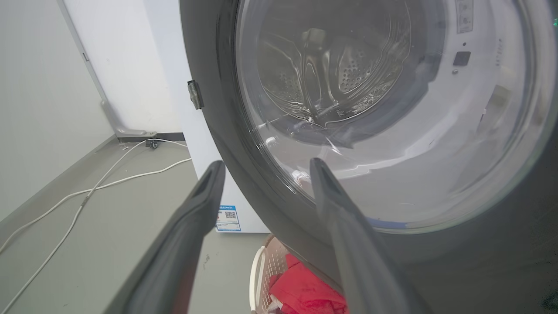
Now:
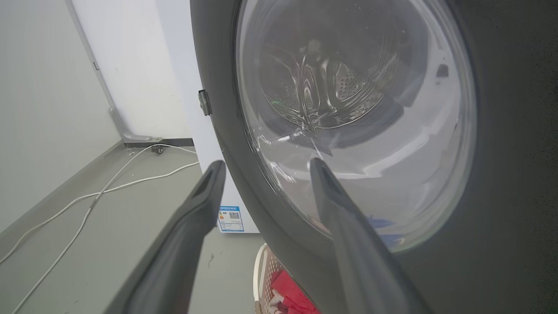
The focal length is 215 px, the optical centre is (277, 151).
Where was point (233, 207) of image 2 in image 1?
[229, 207]
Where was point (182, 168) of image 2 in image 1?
[177, 163]
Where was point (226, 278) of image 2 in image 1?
[222, 280]
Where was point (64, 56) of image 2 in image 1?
[51, 47]
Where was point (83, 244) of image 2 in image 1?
[74, 243]
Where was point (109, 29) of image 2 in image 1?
[98, 17]
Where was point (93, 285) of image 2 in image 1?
[84, 287]
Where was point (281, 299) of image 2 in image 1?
[280, 305]
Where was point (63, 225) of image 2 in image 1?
[54, 223]
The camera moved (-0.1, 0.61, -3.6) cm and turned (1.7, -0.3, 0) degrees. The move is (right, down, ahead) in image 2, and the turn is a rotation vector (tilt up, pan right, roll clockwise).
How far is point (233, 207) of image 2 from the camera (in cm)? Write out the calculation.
Same point in image 1: (229, 207)
Lens distortion: small
Without the rotation = (229, 207) rotated by (-1.7, 0.3, 0) degrees = (230, 214)
Parallax in y = 214 - 207 = 7 px, too small to triangulate
Estimated depth ≈ 58.3 cm
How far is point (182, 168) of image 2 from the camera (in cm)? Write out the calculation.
Same point in image 1: (177, 163)
Lens distortion: small
Without the rotation = (177, 163) rotated by (-1.7, 0.3, 0) degrees = (178, 169)
Parallax in x = 178 - 182 = -4 px, too small to triangulate
Estimated depth ≈ 101.5 cm
